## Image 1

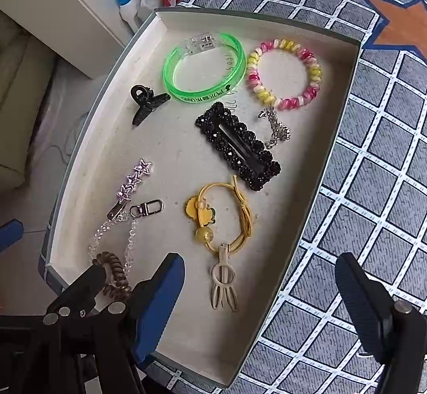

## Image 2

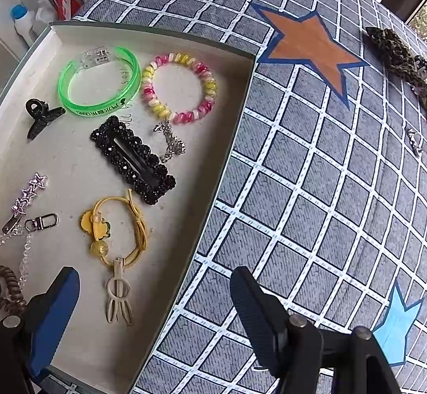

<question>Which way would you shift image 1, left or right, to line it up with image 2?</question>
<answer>left</answer>
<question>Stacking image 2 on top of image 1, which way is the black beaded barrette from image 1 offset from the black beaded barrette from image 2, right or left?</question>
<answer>right</answer>
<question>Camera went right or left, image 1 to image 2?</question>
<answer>right</answer>
